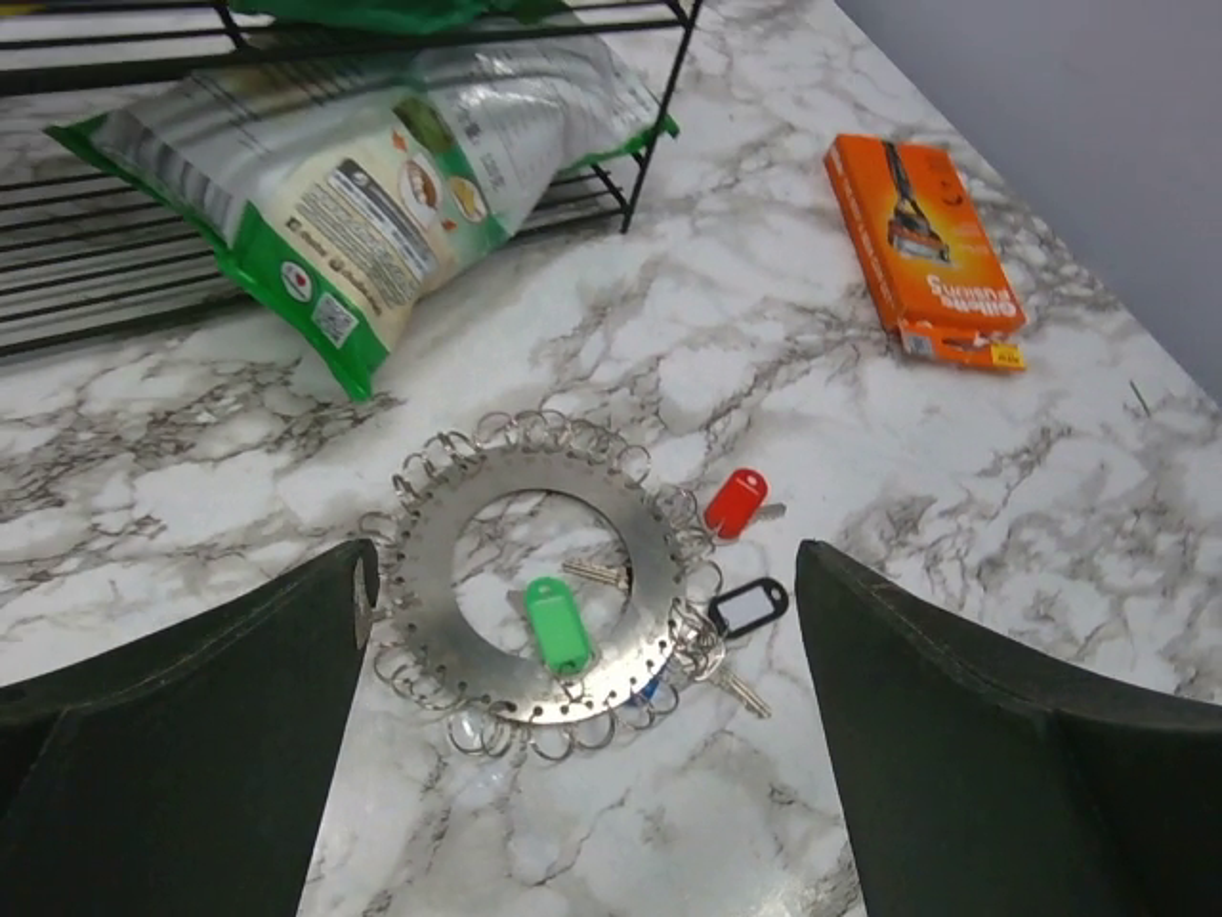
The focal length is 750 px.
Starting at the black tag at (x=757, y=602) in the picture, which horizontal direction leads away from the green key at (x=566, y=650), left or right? Right
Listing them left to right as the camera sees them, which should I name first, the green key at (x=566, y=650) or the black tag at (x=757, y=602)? The green key
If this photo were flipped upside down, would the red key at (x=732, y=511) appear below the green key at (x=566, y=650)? Yes
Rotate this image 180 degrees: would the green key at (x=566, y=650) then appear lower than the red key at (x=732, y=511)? No
